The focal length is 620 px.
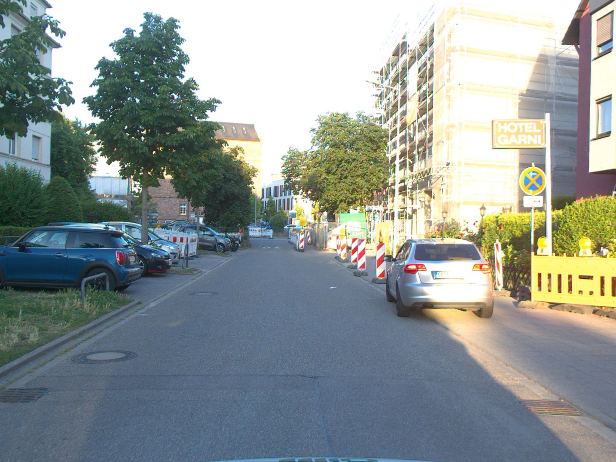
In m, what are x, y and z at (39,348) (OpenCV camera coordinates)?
(-3.35, 1.40, 7.72)

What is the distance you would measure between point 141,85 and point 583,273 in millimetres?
15823

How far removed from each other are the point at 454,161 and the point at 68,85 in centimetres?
2819

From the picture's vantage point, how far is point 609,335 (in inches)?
389

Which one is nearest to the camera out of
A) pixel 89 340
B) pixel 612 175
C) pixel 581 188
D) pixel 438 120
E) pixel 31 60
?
pixel 31 60

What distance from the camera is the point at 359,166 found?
155 ft

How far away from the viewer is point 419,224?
1754 inches

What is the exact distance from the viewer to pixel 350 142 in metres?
48.2

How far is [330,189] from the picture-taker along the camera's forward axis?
1879 inches

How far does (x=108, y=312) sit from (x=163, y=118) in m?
10.3

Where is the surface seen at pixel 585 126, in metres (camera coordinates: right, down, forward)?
(11.49, -4.10, 25.94)

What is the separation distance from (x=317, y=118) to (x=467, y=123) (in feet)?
59.2

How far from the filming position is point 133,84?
2128 centimetres

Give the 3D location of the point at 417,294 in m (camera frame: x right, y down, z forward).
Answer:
(1.92, 1.06, 10.91)

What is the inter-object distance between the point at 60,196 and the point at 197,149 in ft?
51.7

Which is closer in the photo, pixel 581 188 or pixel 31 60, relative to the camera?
pixel 31 60

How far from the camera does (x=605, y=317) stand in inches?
472

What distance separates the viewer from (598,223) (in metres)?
14.8

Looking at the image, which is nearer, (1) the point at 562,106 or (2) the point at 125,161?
(2) the point at 125,161

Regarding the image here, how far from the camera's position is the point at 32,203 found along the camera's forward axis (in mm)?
27243

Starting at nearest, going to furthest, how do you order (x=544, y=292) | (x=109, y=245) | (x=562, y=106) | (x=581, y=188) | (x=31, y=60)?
(x=31, y=60)
(x=109, y=245)
(x=544, y=292)
(x=581, y=188)
(x=562, y=106)

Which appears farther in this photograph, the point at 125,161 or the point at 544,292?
the point at 125,161

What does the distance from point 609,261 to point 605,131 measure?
12240 mm
